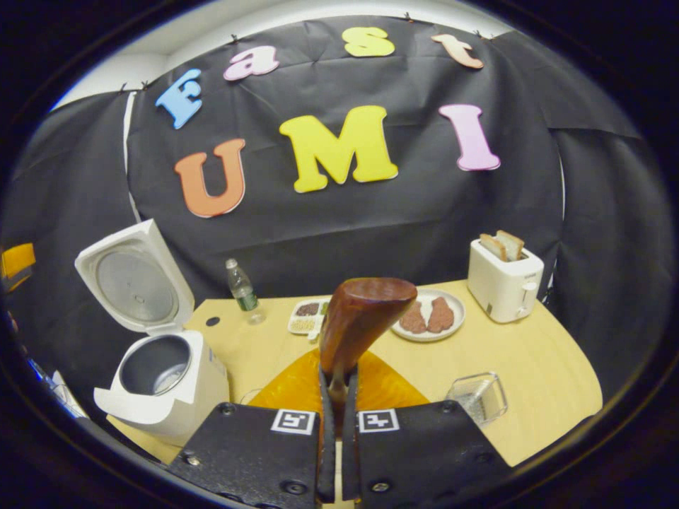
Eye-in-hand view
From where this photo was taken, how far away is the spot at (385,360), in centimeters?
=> about 42.1 centimeters
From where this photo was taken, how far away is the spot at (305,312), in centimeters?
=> about 63.1 centimeters
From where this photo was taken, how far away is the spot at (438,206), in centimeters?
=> about 70.6 centimeters
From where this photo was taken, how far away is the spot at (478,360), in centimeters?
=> about 35.0 centimeters
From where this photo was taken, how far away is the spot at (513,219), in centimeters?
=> about 67.6 centimeters
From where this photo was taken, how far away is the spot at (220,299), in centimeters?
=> about 81.0 centimeters
